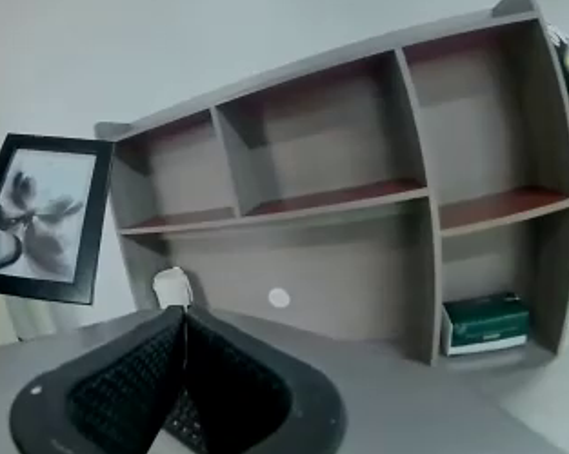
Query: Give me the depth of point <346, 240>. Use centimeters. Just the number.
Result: 59.2
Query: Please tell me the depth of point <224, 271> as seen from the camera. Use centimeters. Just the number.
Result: 67.4
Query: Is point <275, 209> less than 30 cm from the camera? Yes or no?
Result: no
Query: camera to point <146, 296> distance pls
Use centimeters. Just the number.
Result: 64.0
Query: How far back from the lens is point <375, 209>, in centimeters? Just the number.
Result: 56.1
